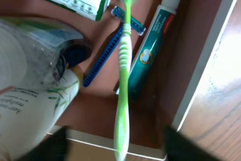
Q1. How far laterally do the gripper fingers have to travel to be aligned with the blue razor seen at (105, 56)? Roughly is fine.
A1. Left 11 millimetres

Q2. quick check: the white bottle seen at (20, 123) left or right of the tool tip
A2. Left

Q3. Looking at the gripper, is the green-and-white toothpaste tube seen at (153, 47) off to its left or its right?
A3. Right

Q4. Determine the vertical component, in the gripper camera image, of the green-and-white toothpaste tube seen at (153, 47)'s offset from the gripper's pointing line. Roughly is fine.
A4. Up 34 millimetres

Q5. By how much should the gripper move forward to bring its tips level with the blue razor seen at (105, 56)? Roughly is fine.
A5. About 117 millimetres

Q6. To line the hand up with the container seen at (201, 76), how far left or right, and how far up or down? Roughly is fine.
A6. Right 64 millimetres, up 30 millimetres

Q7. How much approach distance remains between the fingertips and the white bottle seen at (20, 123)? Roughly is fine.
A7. About 8 millimetres

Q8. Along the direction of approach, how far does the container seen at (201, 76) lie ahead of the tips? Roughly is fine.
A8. About 23 millimetres

